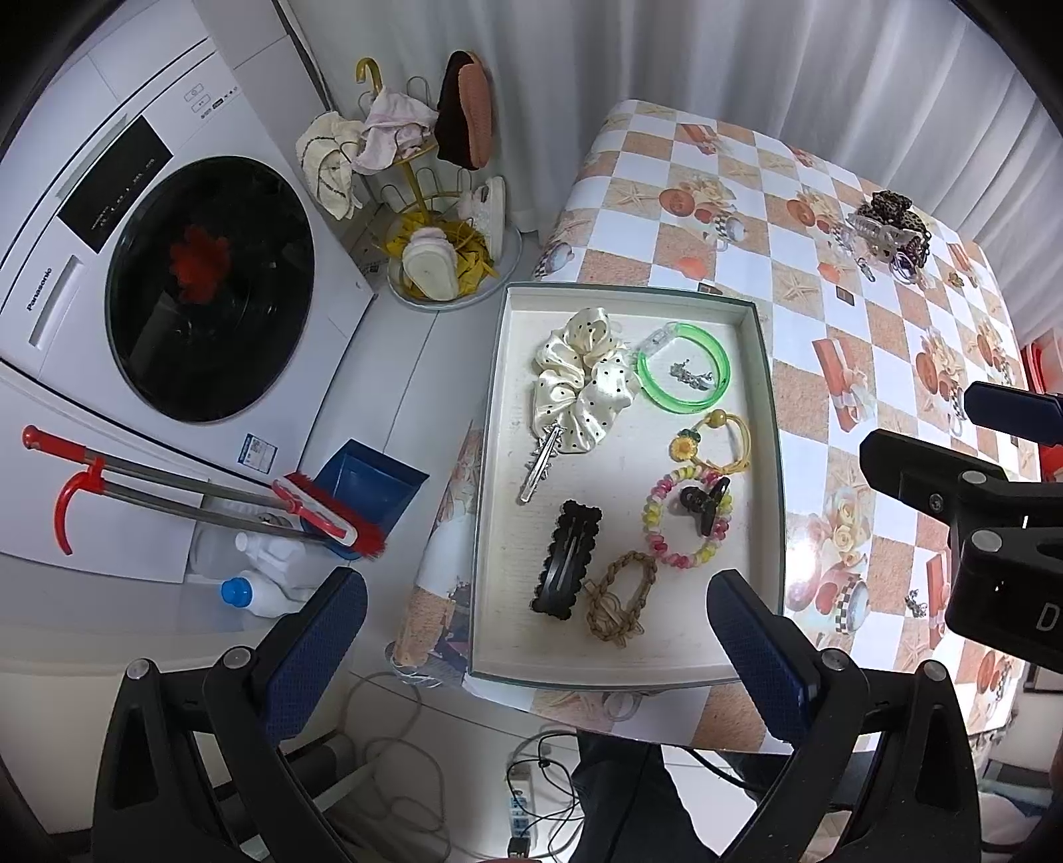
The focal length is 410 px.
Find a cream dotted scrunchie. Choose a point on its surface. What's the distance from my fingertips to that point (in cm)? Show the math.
Where the fingertips would meet: pixel (535, 560), depth ≈ 13.1 cm
Cream dotted scrunchie: pixel (585, 379), depth ≈ 29.4 cm
Ahead = object depth - fingertip depth = 29.4 - 13.1 = 16.3 cm
Right of the fingertips ≈ 3.6 cm
Down from the fingertips ≈ -8.9 cm
Straight-line distance = √(ahead² + right² + down²) = √(16.3² + 3.6² + (-8.9)²) = 18.9 cm
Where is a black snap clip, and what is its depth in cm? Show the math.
Position in the image: (569, 558)
Edges: (549, 615), (585, 505)
Apparent size = √((585 - 549)² + (615 - 505)²) = 116 px
Actual size ≈ 7.9 cm
Depth = focal length × actual size / apparent size = 410 × 7.9 / 116 = 27.9 cm
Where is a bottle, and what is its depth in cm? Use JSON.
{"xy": [266, 591], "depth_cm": 65.2}
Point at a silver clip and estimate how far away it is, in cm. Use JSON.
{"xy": [542, 462], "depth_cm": 28.9}
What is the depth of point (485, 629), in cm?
26.8
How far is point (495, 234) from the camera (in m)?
0.913
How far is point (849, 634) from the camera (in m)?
0.240
